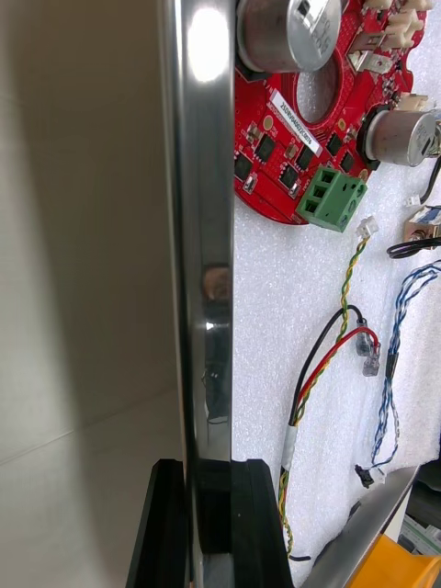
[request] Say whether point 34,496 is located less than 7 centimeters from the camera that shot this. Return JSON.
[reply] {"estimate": false}
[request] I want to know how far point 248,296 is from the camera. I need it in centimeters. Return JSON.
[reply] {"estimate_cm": 17.0}
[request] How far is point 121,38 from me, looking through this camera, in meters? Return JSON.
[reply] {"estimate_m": 0.100}
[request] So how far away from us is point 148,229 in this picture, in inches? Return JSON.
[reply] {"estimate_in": 4.8}
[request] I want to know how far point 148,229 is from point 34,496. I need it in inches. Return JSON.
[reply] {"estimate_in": 3.9}
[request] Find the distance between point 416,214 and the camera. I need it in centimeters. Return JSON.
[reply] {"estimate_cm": 25.0}
